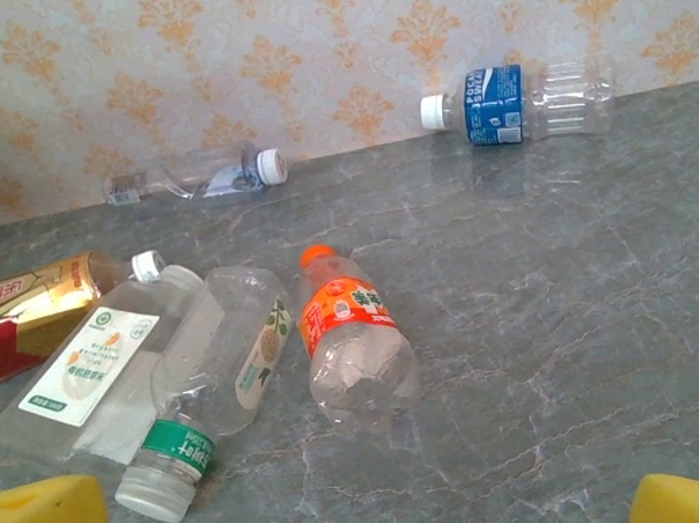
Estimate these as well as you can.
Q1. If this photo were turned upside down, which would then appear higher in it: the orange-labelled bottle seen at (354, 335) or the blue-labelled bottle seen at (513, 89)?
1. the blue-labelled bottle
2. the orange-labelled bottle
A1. 2

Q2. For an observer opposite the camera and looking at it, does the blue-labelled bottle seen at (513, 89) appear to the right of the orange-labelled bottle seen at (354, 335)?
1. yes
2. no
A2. 2

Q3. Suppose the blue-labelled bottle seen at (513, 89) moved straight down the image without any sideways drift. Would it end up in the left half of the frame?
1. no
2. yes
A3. 1

